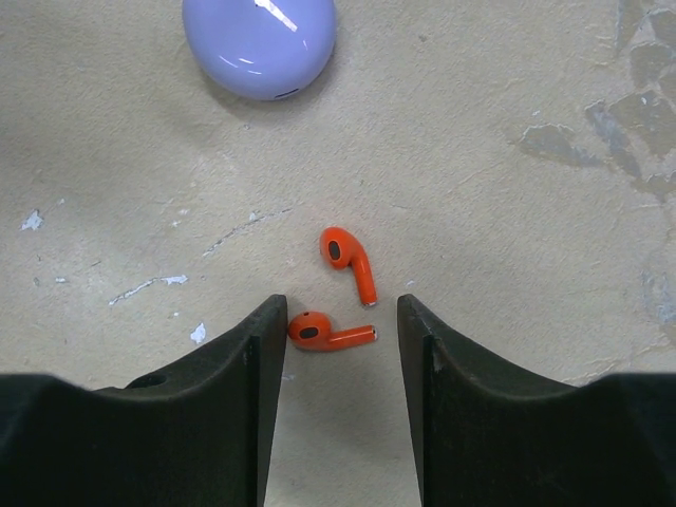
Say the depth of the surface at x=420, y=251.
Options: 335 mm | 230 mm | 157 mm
157 mm
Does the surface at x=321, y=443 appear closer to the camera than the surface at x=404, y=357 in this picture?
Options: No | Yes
No
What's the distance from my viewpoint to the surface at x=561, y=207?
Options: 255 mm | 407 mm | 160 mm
160 mm
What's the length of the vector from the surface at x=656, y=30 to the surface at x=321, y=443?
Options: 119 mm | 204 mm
204 mm
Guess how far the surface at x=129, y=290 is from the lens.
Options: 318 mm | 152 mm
152 mm
